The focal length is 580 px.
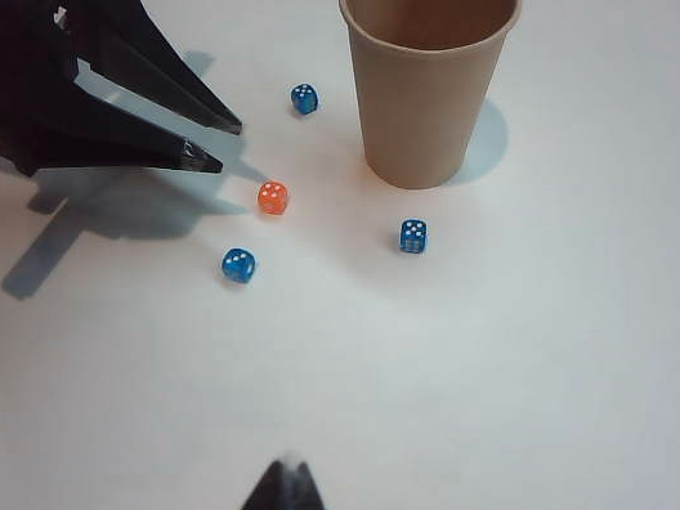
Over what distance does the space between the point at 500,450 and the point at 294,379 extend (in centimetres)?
8.6

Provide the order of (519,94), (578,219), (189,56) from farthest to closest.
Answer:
(189,56) → (519,94) → (578,219)

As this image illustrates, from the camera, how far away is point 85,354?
0.258 m

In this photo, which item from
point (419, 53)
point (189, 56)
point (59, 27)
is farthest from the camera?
point (189, 56)

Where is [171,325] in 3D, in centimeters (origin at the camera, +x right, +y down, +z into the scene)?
(-7.5, 3.1, 26.3)

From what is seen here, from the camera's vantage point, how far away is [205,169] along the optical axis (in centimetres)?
26.2

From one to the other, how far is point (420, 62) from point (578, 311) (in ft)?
0.419

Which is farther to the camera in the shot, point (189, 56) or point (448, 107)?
point (189, 56)

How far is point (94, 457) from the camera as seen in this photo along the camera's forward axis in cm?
23.4

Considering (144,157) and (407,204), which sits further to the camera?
(407,204)

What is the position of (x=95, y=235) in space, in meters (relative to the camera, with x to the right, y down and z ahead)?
(-0.121, -0.010, 0.293)

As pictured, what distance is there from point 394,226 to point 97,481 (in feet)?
0.547

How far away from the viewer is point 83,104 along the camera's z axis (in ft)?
0.745

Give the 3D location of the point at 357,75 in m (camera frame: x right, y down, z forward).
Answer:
(0.008, -0.078, 0.252)

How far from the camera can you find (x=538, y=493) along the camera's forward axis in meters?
0.218

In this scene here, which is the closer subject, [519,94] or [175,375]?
[175,375]

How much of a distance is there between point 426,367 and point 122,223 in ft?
0.545

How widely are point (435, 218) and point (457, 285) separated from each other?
3.9 cm

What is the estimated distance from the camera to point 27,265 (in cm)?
28.5

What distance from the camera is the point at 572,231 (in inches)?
11.01

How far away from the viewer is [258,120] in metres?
0.331

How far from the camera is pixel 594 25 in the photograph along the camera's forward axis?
361mm

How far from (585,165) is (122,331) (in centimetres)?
24.0
